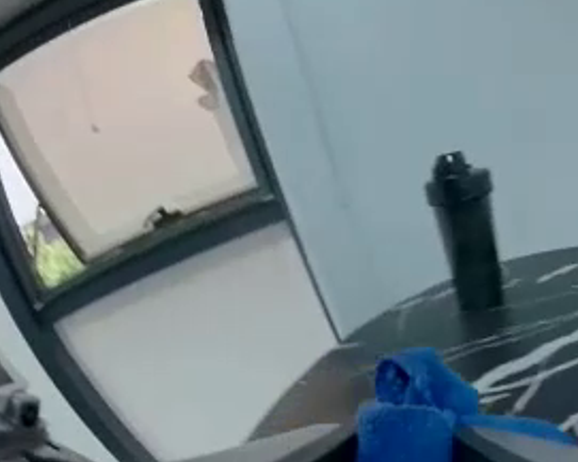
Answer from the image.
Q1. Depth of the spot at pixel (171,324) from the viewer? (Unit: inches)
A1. It's about 41.7 inches away.

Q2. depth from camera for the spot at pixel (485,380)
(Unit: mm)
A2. It's 258 millimetres away.

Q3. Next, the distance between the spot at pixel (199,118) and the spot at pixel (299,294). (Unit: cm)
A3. Best guess: 70.4 centimetres.

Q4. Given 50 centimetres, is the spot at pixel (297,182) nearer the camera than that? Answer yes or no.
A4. No.

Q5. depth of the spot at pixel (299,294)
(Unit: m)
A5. Maybe 1.086 metres.

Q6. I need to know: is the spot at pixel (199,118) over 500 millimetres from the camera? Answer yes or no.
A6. Yes.

